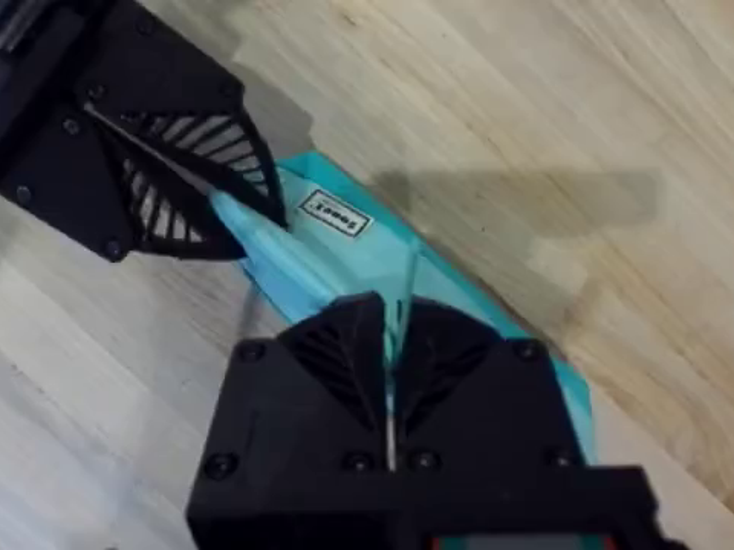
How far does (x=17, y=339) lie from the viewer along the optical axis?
34.2 cm

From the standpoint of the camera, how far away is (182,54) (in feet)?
0.678

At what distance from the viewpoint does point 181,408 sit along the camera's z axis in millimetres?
340

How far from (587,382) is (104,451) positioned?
292 mm

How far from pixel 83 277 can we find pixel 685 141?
355 mm

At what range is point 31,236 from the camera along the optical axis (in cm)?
33.5

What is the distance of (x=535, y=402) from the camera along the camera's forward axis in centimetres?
12.6

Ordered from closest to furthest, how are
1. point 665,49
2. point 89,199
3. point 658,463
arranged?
point 89,199 < point 665,49 < point 658,463

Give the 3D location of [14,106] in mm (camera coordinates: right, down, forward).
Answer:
(-115, -55, 185)

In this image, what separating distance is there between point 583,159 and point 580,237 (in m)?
0.044

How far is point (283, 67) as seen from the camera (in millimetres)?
315

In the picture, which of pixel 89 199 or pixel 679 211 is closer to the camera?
pixel 89 199

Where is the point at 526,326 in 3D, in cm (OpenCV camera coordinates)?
(9.3, 3.0, 32.2)

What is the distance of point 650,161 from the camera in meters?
0.308

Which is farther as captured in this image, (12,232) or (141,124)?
(12,232)

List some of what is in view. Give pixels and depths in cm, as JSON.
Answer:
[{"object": "bag", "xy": [332, 229], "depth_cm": 26.5}]

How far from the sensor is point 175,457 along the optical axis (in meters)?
0.344

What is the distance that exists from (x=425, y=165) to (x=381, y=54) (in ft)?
0.219
